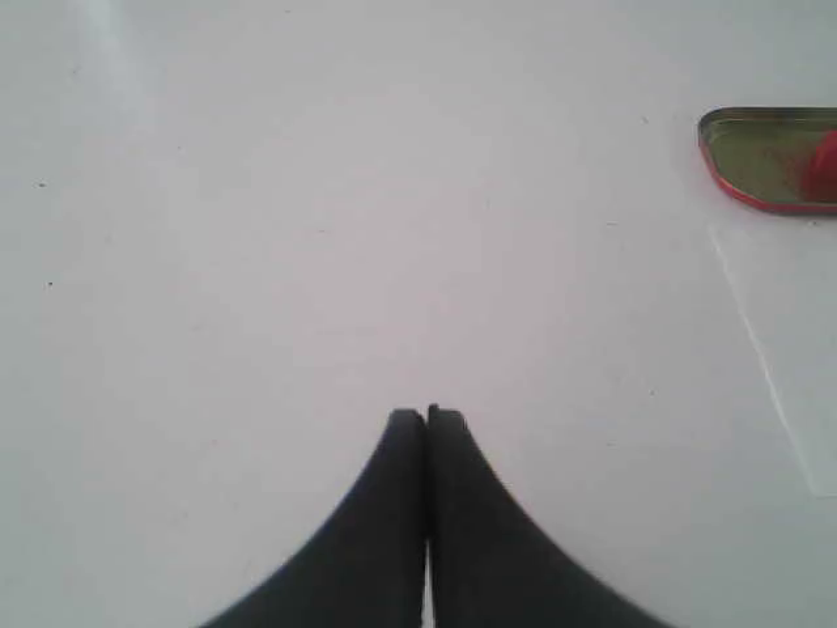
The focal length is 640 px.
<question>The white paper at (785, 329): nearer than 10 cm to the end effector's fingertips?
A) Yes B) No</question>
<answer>B</answer>
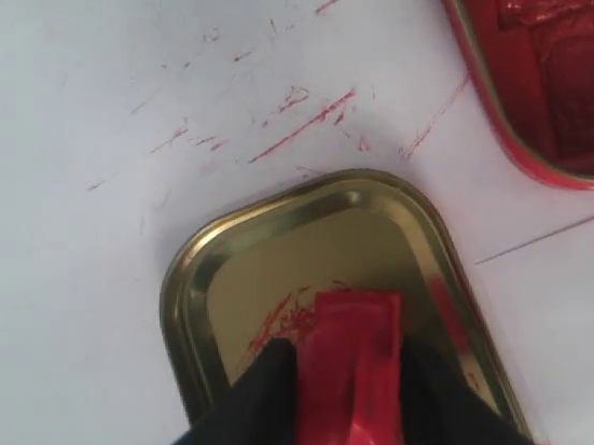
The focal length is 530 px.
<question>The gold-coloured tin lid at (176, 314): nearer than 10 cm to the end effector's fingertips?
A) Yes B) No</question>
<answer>A</answer>
